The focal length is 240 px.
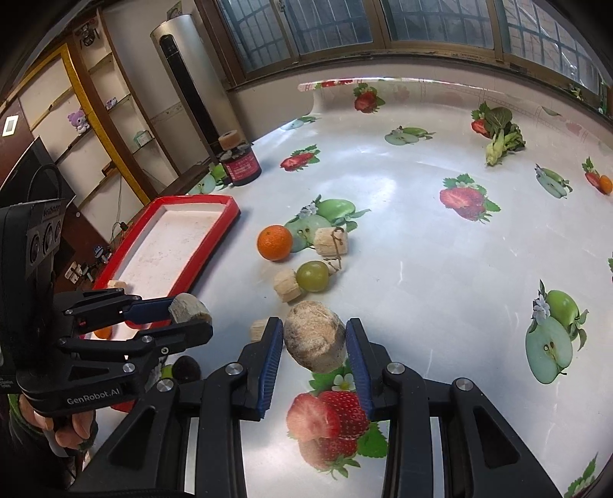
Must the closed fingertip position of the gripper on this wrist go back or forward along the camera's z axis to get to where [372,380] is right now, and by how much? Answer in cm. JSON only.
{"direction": "back", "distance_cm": 5.5}

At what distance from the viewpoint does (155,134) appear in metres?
1.397

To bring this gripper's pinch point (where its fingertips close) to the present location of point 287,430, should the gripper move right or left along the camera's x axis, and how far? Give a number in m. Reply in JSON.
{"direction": "left", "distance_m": 0.019}

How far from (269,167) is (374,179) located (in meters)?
0.196

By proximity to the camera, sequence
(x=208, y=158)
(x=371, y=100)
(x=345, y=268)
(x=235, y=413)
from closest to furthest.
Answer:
(x=235, y=413)
(x=345, y=268)
(x=371, y=100)
(x=208, y=158)

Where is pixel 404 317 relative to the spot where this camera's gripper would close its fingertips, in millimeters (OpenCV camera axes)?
(69, 4, 37)

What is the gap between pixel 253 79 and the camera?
1.395 meters

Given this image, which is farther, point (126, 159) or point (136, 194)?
point (136, 194)

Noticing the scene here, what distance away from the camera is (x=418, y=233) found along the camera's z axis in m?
0.211

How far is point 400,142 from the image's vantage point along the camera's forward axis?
0.336 m

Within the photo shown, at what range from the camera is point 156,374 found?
184 mm

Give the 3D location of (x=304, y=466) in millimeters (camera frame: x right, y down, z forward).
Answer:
(-5, 137, 116)

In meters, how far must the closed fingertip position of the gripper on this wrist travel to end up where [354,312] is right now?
0.061

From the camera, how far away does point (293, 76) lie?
47.80 inches

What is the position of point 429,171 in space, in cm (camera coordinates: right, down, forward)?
(15.6, -12.3, 26.9)

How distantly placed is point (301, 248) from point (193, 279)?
127 mm

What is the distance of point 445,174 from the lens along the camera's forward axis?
0.840ft

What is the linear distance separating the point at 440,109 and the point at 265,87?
158.6 centimetres

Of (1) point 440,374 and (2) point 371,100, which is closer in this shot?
(1) point 440,374

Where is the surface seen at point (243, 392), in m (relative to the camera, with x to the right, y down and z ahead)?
(-0.024, 0.045, 0.071)

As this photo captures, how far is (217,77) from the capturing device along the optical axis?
4.365 ft

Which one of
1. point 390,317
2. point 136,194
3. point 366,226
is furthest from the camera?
point 136,194

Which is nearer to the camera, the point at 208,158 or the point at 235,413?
the point at 235,413

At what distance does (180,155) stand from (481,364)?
7.718ft

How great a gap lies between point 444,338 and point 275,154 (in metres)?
0.418

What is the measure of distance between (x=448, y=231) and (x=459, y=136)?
0.260 m

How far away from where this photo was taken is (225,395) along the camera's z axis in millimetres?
64
